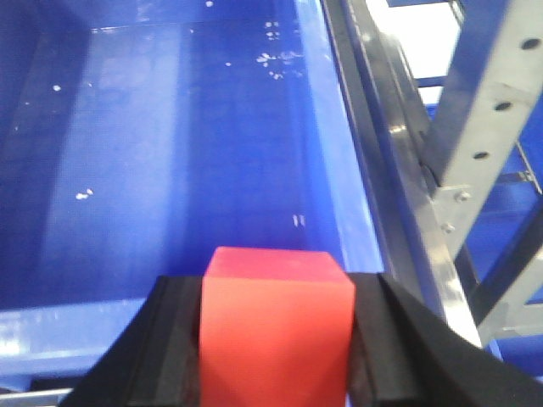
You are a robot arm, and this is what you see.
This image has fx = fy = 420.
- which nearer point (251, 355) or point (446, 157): Point (251, 355).
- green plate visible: False.
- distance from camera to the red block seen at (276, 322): 0.092 metres.
